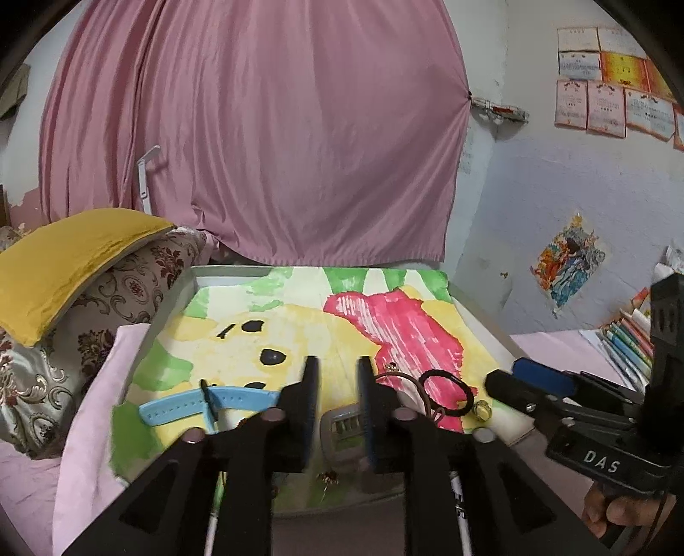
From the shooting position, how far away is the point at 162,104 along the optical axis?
0.757 meters

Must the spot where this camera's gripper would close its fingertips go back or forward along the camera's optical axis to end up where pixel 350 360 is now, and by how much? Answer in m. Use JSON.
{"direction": "forward", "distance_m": 0.104}

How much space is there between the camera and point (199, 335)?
0.723ft

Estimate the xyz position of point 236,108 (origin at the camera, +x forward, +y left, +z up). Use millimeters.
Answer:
(856, 436, 816)

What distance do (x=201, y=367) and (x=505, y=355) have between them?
309 mm

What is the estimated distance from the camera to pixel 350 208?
1.183 m

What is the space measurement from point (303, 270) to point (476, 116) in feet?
4.633

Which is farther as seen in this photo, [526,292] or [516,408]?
[526,292]

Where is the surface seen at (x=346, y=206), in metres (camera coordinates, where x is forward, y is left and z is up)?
(1.174, -0.039, 0.427)

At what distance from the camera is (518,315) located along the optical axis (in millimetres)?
1021

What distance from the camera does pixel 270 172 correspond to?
3.439ft

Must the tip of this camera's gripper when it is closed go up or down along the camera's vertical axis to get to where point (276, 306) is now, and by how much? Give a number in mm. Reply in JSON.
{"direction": "up", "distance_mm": 26}

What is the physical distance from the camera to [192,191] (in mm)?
1026

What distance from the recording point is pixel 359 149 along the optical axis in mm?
1024

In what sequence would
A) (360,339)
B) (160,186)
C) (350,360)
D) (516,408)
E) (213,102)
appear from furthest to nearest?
(160,186) > (213,102) > (360,339) > (350,360) > (516,408)

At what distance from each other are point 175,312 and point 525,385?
0.287 metres

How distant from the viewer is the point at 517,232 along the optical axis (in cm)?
103.1

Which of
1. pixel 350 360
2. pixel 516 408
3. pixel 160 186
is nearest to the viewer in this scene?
pixel 516 408

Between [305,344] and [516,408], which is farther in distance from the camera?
[305,344]

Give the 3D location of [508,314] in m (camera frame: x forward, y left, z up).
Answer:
(1.086, -0.834, -0.080)

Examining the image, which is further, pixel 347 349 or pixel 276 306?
pixel 276 306

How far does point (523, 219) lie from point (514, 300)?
0.399m

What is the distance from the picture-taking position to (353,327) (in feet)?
0.913

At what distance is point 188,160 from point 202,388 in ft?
3.972

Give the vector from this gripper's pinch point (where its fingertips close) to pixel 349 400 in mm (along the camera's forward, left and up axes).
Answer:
(62, -9, -45)

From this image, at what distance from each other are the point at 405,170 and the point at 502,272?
2.292 ft

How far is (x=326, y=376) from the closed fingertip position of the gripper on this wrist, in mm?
88
